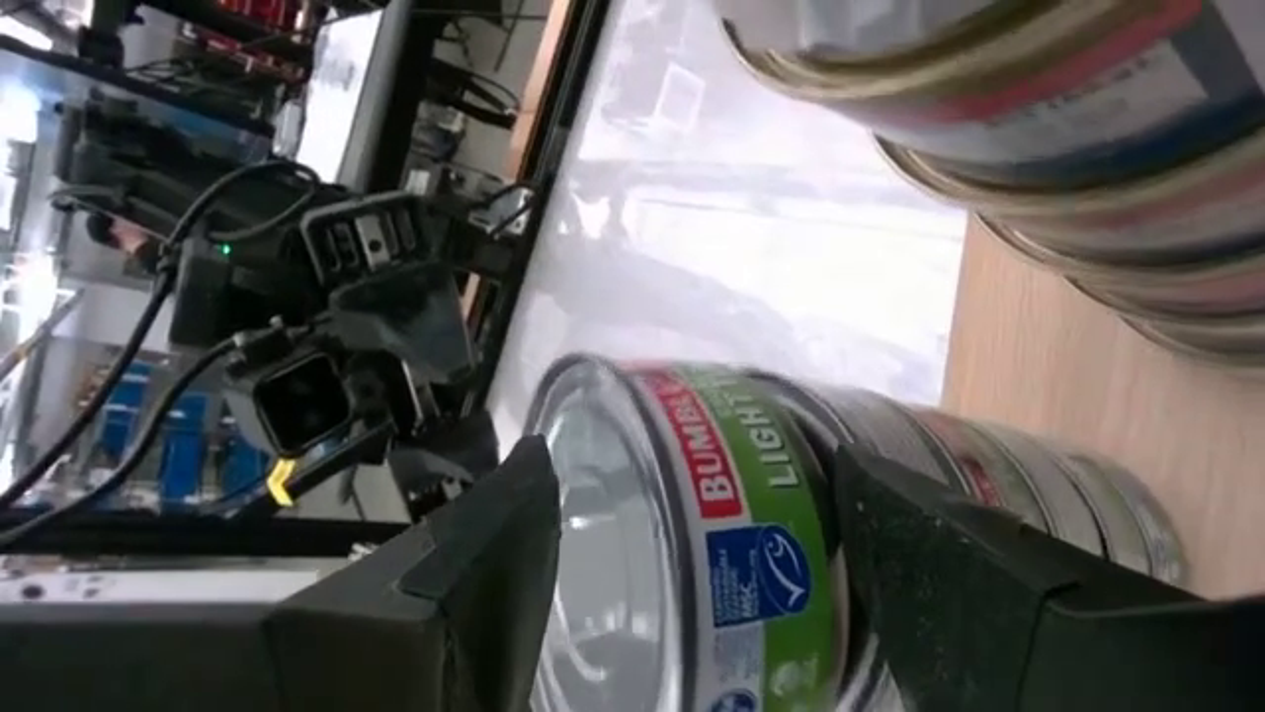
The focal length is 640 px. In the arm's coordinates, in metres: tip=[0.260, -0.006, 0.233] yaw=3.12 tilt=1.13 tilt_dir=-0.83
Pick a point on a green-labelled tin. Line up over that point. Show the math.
Green-labelled tin: at (692, 534)
Spot straight below the gripper: (702, 468)
Error right in the picture ~ 0.009 m
Error up in the picture ~ -0.013 m
Picture right, in the arm's axes = (cos(yaw), sin(yaw)) = (cos(3.12), sin(3.12)) = (-1.000, 0.022)
Picture up, in the arm's axes = (-sin(yaw), cos(yaw)) = (-0.022, -1.000)
Move = error right * picture right + error up * picture up = 0.009 * (-1.000, 0.022) + (-0.013) * (-0.022, -1.000) = (-0.009, 0.013) m
Target = tip + move = (0.260, -0.006) + (-0.009, 0.013) = (0.251, 0.007) m
Distance to move = sqrt((-0.009)**2 + 0.013**2) = 0.016 m
Lined up before the move (within 0.02 m)? 0.016 < 0.02, so yes
